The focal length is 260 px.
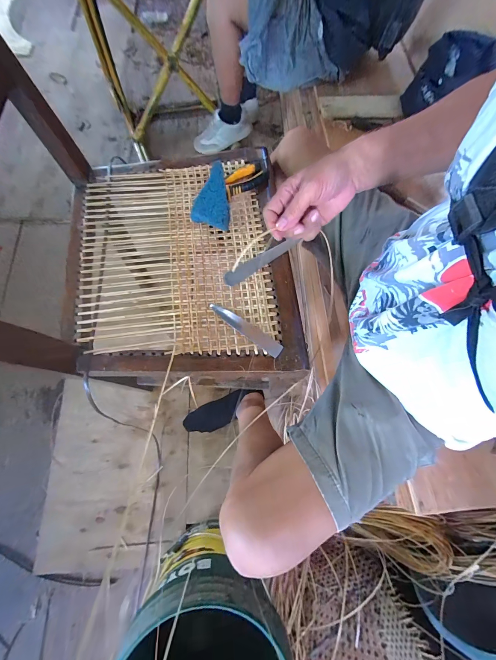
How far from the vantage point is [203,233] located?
49.4cm

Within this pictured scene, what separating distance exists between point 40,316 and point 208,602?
956mm

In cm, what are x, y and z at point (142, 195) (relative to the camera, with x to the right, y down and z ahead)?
(-21.0, -26.9, 52.4)

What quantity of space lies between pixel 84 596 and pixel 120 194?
3.175 ft

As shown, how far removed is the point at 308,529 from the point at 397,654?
0.474m

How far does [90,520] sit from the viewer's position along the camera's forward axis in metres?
0.716

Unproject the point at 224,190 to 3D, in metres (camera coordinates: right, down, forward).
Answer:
(-0.041, -0.243, 0.455)

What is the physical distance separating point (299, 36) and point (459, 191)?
0.899 meters

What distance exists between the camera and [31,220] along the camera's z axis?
1.026m

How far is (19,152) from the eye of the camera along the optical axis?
3.384 ft

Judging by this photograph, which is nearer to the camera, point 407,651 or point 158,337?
point 158,337

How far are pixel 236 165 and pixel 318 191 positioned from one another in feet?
0.969

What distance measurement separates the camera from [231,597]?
0.441 meters

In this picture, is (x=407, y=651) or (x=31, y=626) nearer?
(x=407, y=651)

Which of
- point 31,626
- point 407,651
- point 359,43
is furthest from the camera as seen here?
point 359,43

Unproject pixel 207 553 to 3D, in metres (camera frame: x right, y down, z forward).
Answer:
(-0.089, 0.486, 0.571)

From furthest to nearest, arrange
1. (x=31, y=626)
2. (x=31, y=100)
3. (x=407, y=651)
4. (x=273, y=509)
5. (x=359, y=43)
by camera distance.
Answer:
(x=359, y=43)
(x=31, y=626)
(x=407, y=651)
(x=31, y=100)
(x=273, y=509)

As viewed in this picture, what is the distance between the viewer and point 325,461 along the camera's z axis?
37.4 centimetres

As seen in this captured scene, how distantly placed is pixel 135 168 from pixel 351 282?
0.502 m

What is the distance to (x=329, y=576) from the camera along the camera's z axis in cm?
65.4

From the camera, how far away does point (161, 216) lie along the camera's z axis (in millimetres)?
508

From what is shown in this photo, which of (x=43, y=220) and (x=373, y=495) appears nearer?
(x=373, y=495)

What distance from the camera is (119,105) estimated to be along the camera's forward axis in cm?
109.5
